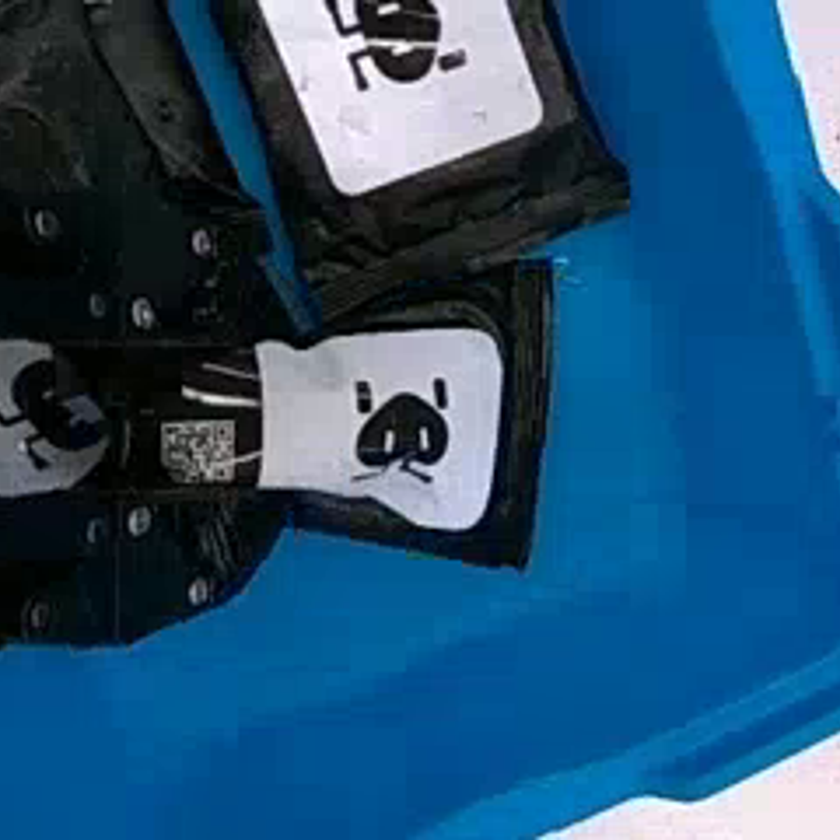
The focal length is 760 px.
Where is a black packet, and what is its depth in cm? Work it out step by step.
Pixel: (425, 183)
Edges: (269, 163), (569, 56)
Size in pixels = √((569 − 269)² + (163 − 56)²) = 319 px
Physical size ≈ 8.1 cm
Depth = focal length × physical size / size in pixels = 760 × 8.1 / 319 = 19.3 cm
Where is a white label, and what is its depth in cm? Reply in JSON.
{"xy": [411, 75], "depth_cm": 18.5}
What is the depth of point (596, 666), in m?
0.21
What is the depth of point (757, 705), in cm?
18.4
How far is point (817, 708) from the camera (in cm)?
18.1
